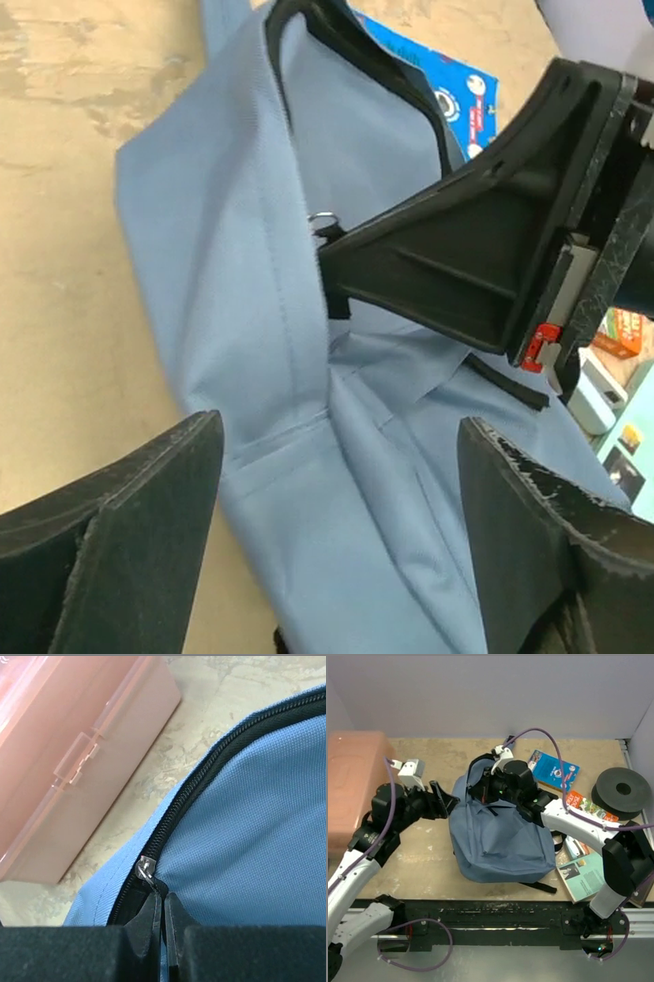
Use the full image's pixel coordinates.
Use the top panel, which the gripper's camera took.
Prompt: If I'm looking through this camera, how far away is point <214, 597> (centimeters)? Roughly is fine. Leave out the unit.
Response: 37

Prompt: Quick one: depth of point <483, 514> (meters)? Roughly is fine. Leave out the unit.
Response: 0.11

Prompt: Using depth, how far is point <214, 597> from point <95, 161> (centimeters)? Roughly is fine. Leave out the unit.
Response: 31

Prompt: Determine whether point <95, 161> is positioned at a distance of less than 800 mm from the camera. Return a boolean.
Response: True

